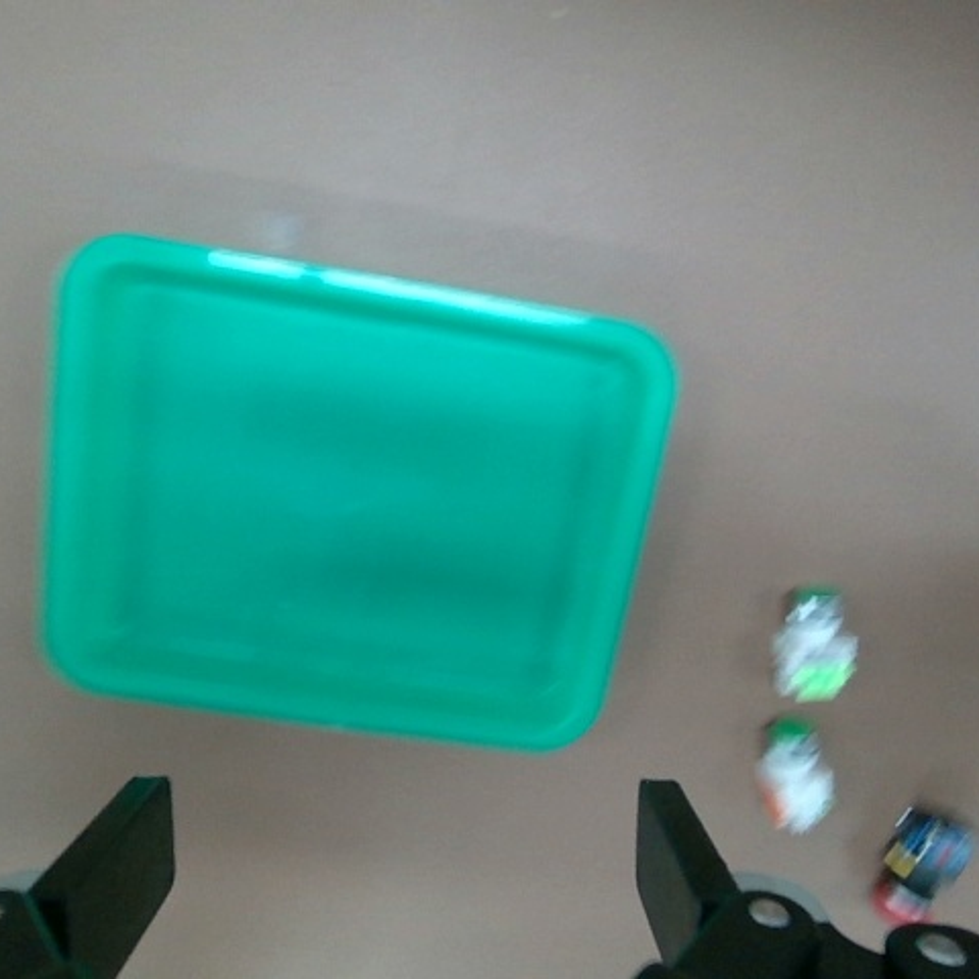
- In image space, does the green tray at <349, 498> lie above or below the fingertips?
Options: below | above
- above
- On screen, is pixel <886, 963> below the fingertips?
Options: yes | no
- yes
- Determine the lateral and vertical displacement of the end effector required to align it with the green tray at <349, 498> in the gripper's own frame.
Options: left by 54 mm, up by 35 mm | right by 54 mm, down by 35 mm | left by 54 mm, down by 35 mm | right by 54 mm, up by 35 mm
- left by 54 mm, up by 35 mm
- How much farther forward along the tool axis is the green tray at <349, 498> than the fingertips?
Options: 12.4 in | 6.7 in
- 12.4 in
